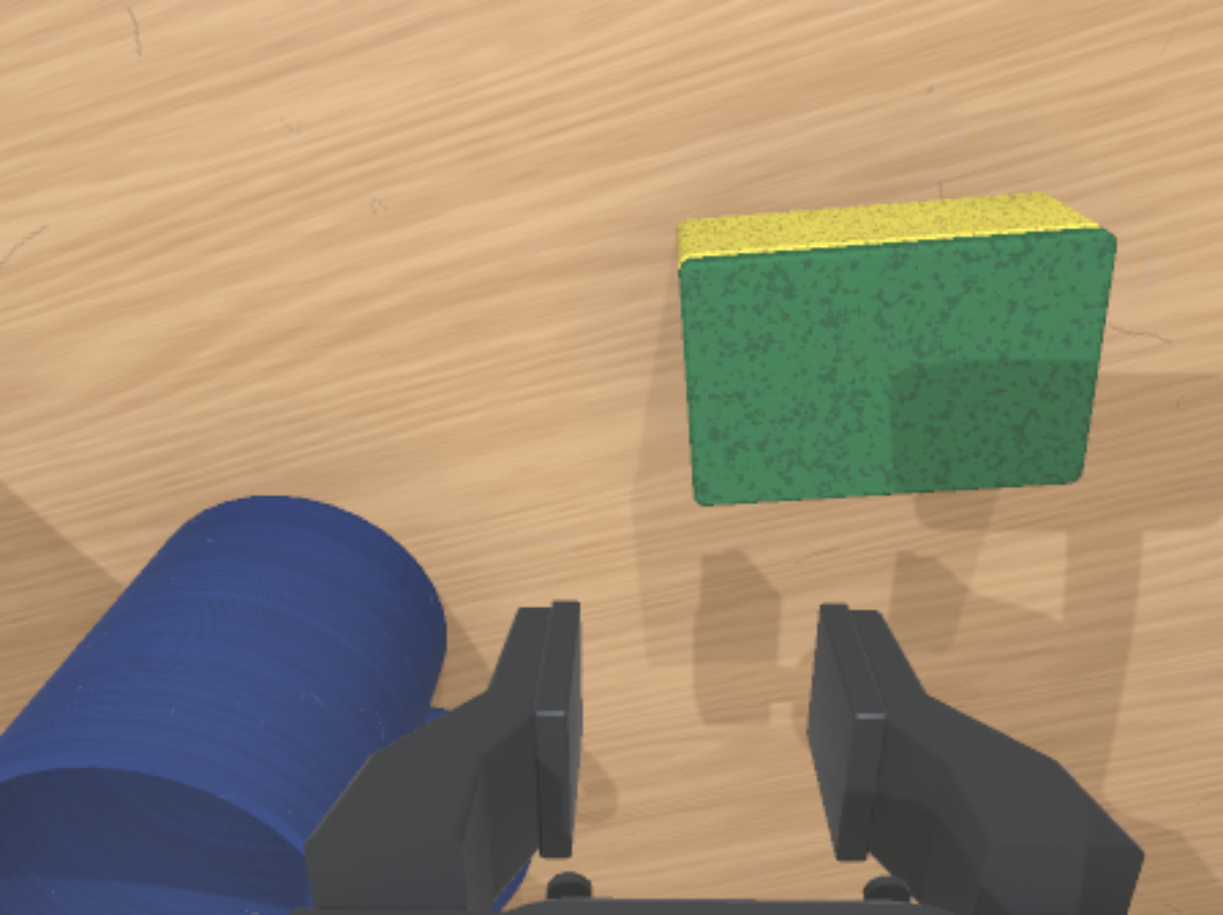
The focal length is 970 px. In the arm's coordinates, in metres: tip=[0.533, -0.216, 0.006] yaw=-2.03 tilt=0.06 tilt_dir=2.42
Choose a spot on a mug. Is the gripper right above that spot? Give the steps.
Mug: pixel (216, 703)
Spot straight below the gripper: (685, 412)
Offset right in the image ~ -0.096 m
Offset up in the image ~ -0.031 m
Image right, in the arm's axes = (cos(yaw), sin(yaw)) = (cos(-2.03), sin(-2.03)) = (-0.443, -0.896)
Image up, in the arm's axes = (-sin(yaw), cos(yaw)) = (0.896, -0.443)
Move = offset right * image right + offset up * image up = -0.096 * (-0.443, -0.896) + (-0.031) * (0.896, -0.443) = (0.015, 0.100) m
New position = tip + move = (0.533, -0.216) + (0.015, 0.100) = (0.548, -0.116) m
Length of the move = sqrt(0.015**2 + 0.100**2) = 0.101 m
Lined up (within 0.02 m)? 0.101 >= 0.02, so no
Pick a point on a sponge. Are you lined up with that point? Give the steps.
Sponge: pixel (892, 347)
Spot straight below the gripper: (685, 412)
Offset right in the image ~ 0.041 m
Offset up in the image ~ 0.032 m
Image right, in the arm's axes = (cos(yaw), sin(yaw)) = (cos(-2.03), sin(-2.03)) = (-0.443, -0.896)
Image up, in the arm's axes = (-sin(yaw), cos(yaw)) = (0.896, -0.443)
Move = offset right * image right + offset up * image up = 0.041 * (-0.443, -0.896) + 0.032 * (0.896, -0.443) = (0.011, -0.051) m
New position = tip + move = (0.533, -0.216) + (0.011, -0.051) = (0.544, -0.267) m
Length of the move = sqrt(0.011**2 + (-0.051)**2) = 0.052 m
Lined up (within 0.02 m)? 0.052 >= 0.02, so no
